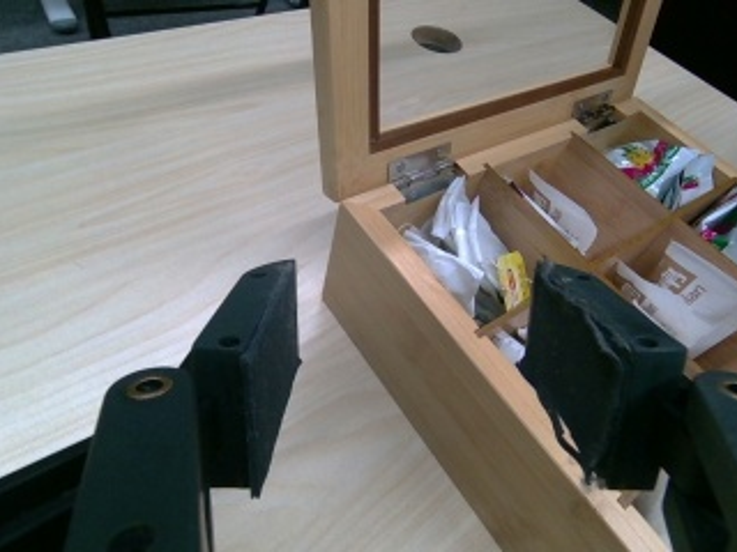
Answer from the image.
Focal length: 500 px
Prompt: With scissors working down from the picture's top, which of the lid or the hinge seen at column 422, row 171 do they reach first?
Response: the lid

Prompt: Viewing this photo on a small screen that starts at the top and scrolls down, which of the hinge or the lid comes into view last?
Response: the hinge

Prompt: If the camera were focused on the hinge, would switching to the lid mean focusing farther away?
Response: yes

